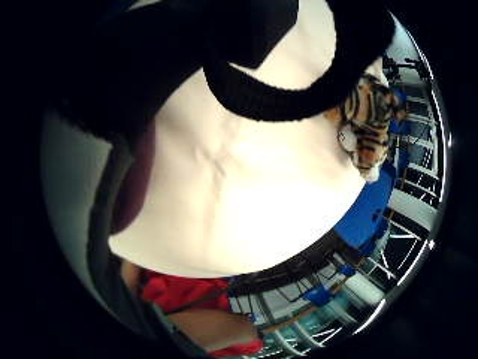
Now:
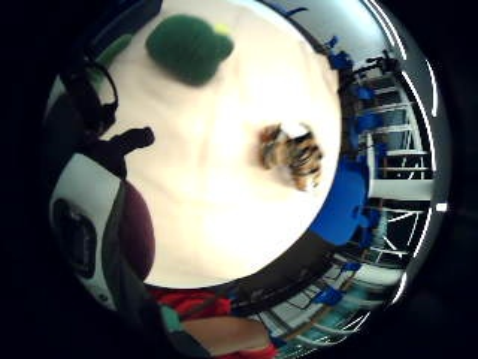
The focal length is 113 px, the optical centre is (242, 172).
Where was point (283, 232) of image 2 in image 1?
[320, 221]
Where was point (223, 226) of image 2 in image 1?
[257, 202]
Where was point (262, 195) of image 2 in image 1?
[315, 164]
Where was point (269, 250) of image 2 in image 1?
[299, 241]
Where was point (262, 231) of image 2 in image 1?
[302, 216]
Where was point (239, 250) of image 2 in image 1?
[268, 238]
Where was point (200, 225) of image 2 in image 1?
[223, 194]
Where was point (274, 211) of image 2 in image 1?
[321, 192]
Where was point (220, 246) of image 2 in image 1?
[245, 230]
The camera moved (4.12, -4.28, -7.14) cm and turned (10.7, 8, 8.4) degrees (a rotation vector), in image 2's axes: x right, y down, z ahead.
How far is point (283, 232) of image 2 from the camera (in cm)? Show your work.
Match in image 1: (320, 221)
Lens distortion: too large to triangulate
Depth ≈ 26.0 cm
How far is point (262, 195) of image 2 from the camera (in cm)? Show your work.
Match in image 1: (315, 164)
Lens distortion: too large to triangulate
Depth ≈ 22.5 cm
